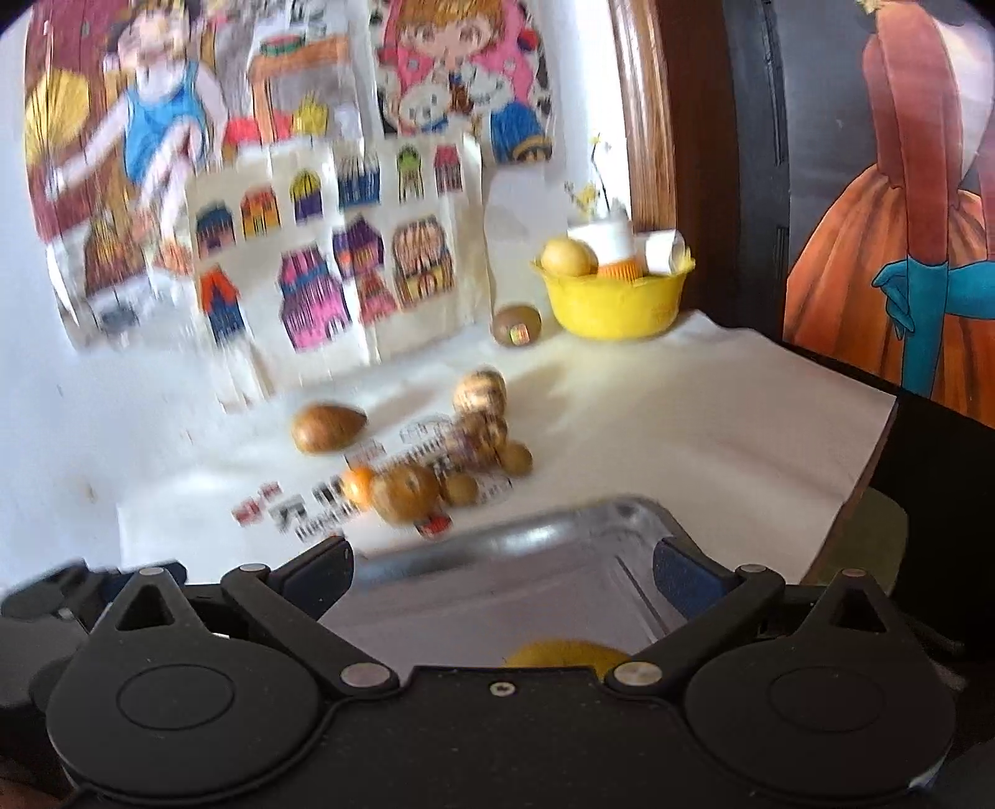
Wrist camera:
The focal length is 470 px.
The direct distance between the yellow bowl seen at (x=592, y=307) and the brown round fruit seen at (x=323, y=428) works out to 13.0 inches.
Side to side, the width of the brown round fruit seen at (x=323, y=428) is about 1.7 inches.
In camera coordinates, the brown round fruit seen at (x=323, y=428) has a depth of 16.3 inches.
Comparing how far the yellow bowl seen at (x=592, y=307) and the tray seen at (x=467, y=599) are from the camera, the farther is the yellow bowl.
